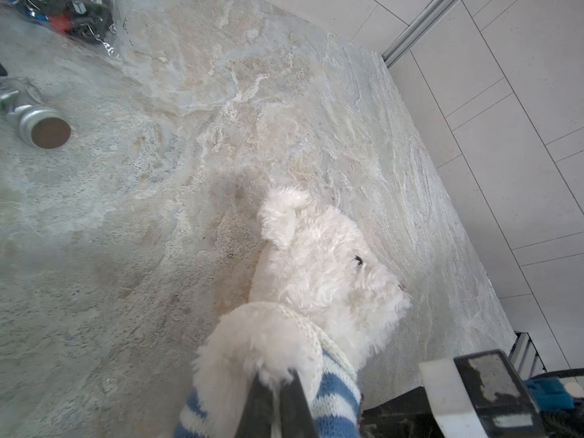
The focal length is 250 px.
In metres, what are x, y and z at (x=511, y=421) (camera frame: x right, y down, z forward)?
(0.109, 0.094, 0.124)

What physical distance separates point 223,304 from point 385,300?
130 mm

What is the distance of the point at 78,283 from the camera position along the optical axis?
0.499 feet

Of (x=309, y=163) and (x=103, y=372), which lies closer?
(x=103, y=372)

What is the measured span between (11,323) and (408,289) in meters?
0.419

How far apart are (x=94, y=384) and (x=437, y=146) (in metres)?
0.783

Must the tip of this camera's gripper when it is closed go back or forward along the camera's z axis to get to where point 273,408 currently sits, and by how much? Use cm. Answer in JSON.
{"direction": "back", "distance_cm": 2.1}

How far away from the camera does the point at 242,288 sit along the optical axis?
0.721 feet

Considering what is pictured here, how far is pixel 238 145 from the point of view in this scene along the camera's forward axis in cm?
27.9

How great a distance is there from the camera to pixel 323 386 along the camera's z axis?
102mm

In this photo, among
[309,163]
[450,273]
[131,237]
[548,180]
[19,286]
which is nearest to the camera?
[19,286]

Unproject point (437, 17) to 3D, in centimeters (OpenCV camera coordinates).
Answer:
(34.5, -45.0, 64.1)

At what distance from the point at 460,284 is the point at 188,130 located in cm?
52.9

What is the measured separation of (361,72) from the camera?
0.568 meters

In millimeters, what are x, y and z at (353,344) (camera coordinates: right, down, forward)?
(40, 77, 159)

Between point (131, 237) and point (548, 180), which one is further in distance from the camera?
point (548, 180)

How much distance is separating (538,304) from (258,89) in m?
0.718

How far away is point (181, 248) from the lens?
200 mm

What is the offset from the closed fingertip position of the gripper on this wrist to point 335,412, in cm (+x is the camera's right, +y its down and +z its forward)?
(2.5, 1.9, 0.8)

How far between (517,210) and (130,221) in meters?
0.738

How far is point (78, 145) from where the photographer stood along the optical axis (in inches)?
7.20

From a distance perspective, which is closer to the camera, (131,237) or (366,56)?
(131,237)

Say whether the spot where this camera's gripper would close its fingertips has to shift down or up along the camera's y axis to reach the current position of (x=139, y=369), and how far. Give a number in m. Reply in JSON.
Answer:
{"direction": "down", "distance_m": 0.040}

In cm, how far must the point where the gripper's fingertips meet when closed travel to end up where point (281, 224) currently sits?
10.2

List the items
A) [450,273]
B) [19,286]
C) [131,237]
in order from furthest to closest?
[450,273] > [131,237] > [19,286]

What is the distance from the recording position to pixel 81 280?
0.505ft

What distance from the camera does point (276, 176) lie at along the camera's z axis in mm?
297
